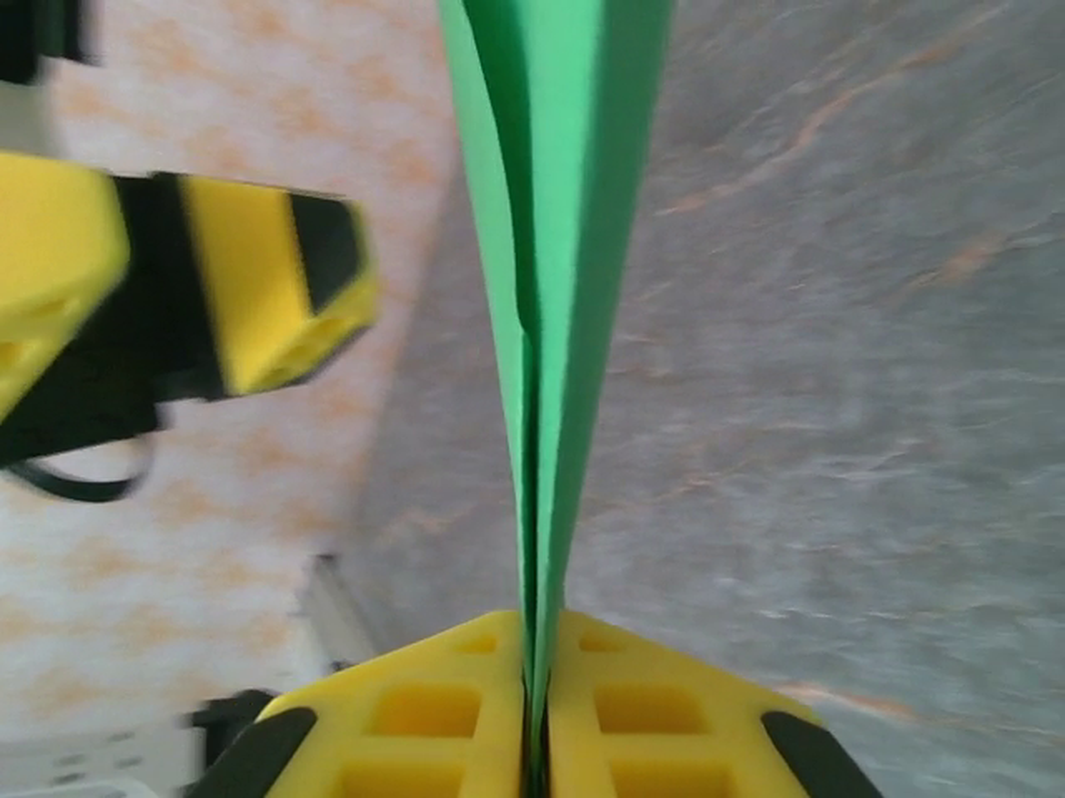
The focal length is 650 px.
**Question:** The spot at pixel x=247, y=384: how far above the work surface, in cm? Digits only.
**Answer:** 22.2

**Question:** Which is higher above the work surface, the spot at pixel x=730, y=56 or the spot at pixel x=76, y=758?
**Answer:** spot at pixel x=76, y=758

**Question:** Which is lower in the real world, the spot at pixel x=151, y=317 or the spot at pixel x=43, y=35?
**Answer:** spot at pixel x=151, y=317

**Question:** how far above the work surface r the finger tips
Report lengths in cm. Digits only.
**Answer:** 19.3

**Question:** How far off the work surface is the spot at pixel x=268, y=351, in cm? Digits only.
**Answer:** 22.1

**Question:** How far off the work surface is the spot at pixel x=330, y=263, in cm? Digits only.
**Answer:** 21.7

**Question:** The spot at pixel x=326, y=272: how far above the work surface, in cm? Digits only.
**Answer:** 21.8

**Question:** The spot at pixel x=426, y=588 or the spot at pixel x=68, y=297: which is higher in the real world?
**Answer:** spot at pixel x=68, y=297

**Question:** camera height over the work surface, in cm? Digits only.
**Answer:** 25.2

